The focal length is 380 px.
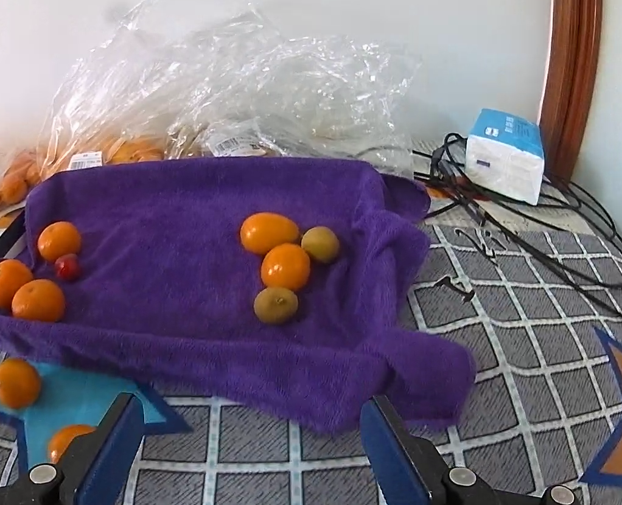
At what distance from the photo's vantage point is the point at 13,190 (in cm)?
36.6

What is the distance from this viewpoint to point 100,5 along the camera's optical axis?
0.34 m

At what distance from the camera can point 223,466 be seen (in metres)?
0.16

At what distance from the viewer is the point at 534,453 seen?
151 mm

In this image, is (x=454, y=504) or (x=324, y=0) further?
(x=324, y=0)

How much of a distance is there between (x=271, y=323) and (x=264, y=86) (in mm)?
274

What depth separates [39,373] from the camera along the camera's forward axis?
0.19m

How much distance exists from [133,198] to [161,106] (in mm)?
133

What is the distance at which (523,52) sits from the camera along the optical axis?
42.2 cm

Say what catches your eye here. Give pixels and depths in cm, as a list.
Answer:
- small red fruit [67, 266]: 24.5 cm
- purple towel [182, 230]: 30.2 cm

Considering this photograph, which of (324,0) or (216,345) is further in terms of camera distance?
(324,0)

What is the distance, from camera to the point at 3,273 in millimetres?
215

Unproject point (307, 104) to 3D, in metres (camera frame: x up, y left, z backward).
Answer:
(0.165, 0.000, -0.396)

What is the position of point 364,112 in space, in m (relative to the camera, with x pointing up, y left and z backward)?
(0.157, -0.063, -0.400)

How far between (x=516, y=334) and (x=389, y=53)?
300mm

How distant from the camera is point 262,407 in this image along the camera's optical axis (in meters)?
0.18

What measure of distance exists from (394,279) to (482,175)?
232mm

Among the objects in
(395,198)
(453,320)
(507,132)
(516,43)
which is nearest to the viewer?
(453,320)
